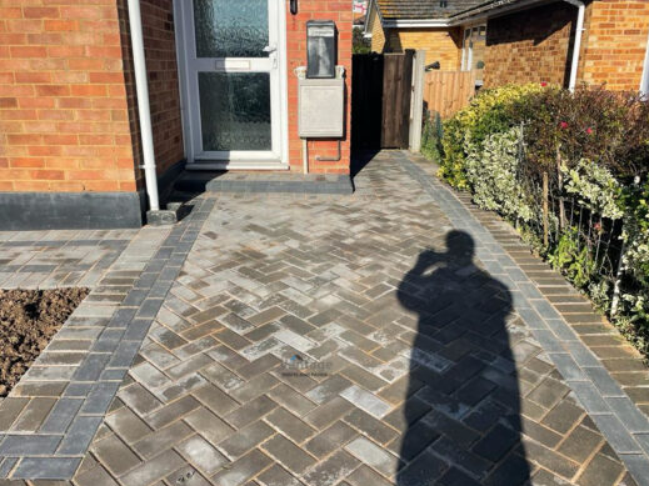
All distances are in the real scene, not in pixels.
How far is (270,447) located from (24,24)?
15.5 feet

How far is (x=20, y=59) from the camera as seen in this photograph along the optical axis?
5.13 metres

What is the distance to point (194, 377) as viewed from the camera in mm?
3152

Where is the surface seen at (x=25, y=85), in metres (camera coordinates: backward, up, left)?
(-5.20, 1.57, 2.97)

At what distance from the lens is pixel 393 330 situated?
147 inches

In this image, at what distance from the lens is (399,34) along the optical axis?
15.6 metres

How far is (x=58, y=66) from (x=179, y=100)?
2216mm

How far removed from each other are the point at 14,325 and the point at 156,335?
1039 millimetres

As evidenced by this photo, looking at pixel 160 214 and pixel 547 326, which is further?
pixel 160 214

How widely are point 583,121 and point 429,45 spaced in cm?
1178

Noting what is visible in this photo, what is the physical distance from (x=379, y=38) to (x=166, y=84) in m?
14.4

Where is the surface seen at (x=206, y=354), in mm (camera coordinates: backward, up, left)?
(-3393, -712, 753)

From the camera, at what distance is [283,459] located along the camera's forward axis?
256 centimetres

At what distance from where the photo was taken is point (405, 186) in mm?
7764

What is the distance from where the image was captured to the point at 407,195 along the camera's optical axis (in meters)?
7.27

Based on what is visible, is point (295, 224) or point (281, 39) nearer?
point (295, 224)

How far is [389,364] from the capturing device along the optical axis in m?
3.34

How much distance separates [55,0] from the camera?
16.3ft

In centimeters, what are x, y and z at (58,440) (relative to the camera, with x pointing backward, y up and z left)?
(-262, -98, 133)

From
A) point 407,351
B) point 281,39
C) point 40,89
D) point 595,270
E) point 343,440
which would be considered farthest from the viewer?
point 281,39

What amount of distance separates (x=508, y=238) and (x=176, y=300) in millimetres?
3391

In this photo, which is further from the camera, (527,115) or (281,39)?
(281,39)

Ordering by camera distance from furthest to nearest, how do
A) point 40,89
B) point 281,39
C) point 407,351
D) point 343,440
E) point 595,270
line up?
point 281,39 > point 40,89 > point 595,270 > point 407,351 > point 343,440
